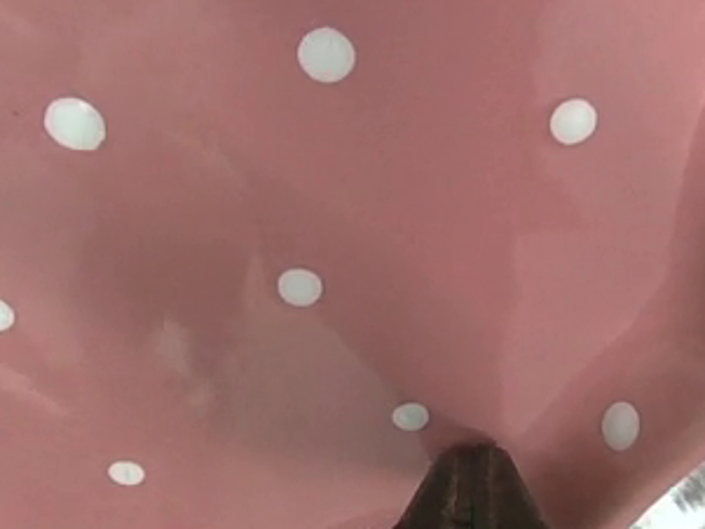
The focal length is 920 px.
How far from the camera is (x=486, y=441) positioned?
0.463ft

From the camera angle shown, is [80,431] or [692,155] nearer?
[692,155]

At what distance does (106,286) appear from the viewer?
0.429 feet

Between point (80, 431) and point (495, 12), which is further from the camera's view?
point (80, 431)

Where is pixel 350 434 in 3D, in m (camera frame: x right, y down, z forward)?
(0.000, 0.026, 0.142)

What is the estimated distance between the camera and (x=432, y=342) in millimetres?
132

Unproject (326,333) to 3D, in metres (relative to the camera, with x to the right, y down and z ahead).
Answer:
(-0.003, 0.010, 0.132)

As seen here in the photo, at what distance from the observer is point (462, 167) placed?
11.8 centimetres

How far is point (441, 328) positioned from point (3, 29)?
0.065 m

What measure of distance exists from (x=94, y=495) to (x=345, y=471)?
41 millimetres

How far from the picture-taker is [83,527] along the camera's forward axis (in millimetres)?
156

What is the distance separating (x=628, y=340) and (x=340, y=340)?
0.041 metres

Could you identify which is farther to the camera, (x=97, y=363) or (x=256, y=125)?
(x=97, y=363)

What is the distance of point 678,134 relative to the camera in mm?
113

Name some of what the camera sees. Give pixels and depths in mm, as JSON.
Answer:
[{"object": "pink dotted plate", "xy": [322, 127], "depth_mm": 116}]

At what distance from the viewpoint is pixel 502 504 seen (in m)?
0.109

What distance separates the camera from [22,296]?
0.132 meters

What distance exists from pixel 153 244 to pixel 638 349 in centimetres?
6.8
